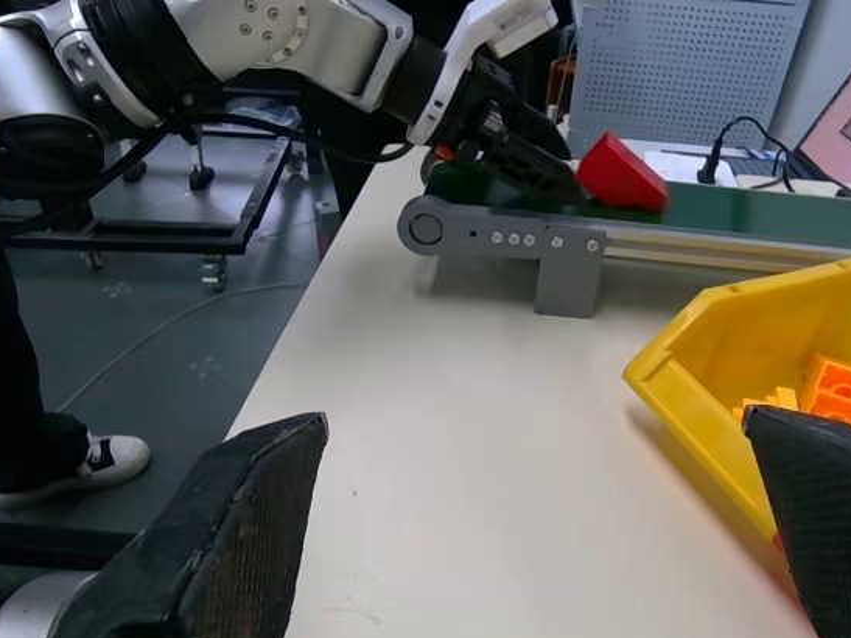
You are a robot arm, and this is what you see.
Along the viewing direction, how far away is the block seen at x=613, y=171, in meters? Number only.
0.399

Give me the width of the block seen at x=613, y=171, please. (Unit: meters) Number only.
0.036

